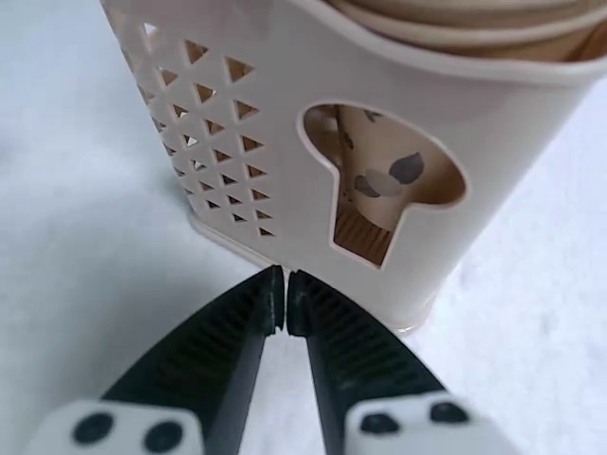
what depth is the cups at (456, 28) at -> 0.082 metres
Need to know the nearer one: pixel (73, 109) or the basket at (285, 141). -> The basket at (285, 141)
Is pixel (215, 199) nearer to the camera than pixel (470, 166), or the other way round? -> Pixel (470, 166)
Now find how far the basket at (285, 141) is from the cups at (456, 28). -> 0.065 metres
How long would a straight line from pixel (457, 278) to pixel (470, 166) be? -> 0.138 metres
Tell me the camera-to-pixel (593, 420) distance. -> 0.190 metres
